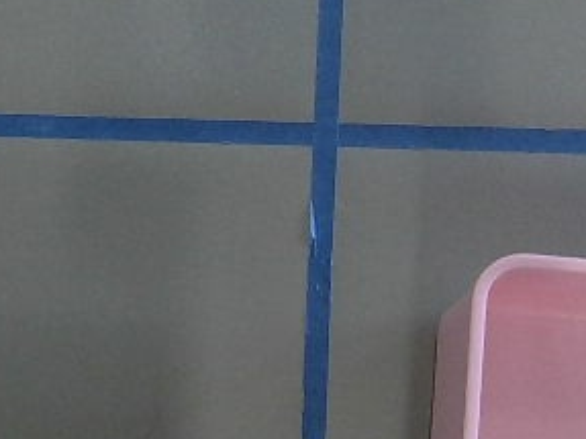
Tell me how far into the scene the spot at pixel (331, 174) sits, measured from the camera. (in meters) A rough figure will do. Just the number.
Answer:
0.40
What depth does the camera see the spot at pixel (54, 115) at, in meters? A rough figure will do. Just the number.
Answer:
0.40
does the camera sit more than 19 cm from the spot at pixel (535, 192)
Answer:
Yes
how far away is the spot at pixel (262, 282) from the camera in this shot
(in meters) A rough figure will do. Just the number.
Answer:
0.40
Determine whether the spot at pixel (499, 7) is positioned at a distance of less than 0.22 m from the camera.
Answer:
No
